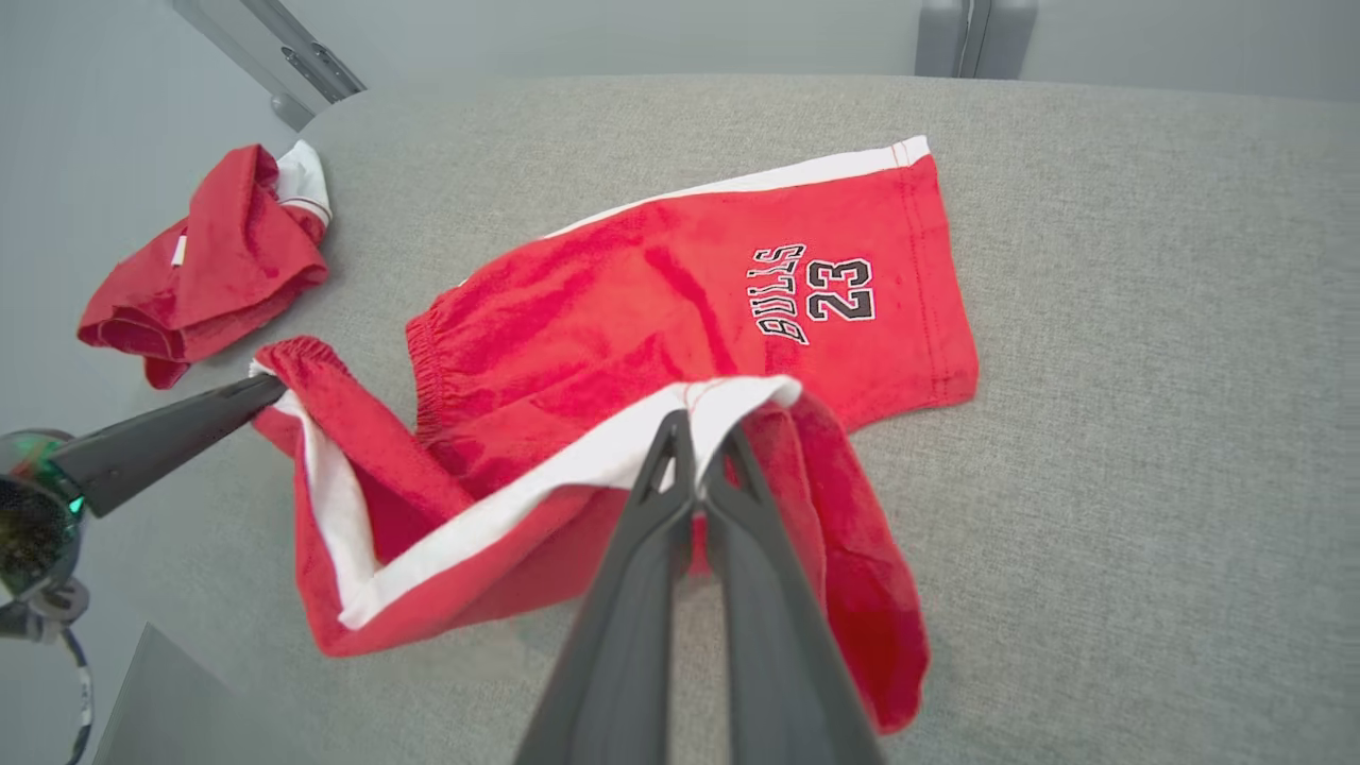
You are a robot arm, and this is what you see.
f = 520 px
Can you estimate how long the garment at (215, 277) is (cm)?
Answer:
My estimate is 20.0 centimetres.
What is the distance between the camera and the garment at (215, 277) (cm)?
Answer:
The camera is 35.9 centimetres from the garment at (215, 277).
